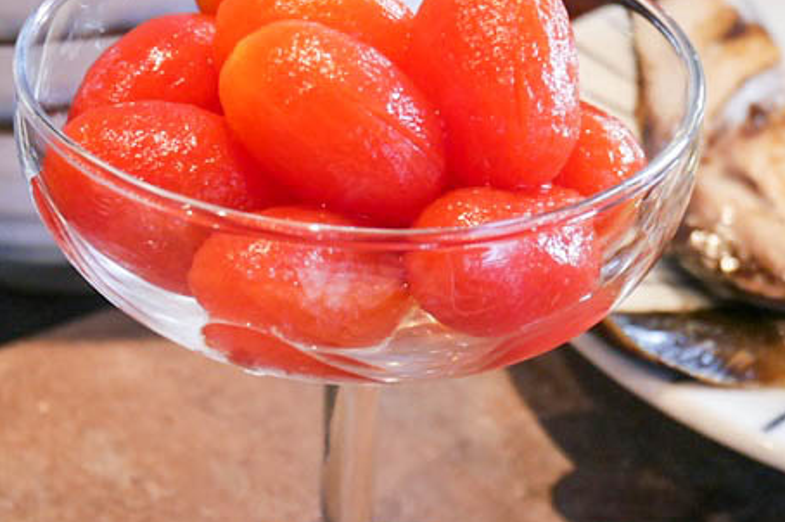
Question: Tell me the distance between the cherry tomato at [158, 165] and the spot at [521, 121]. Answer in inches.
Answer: 1.9 inches.

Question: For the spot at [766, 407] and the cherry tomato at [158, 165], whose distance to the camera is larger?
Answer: The spot at [766, 407].

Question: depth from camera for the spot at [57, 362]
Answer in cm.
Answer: 42.8 centimeters.

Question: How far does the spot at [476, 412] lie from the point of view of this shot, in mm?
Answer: 426 millimeters.

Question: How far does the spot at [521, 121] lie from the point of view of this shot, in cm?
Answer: 32.8 centimeters.

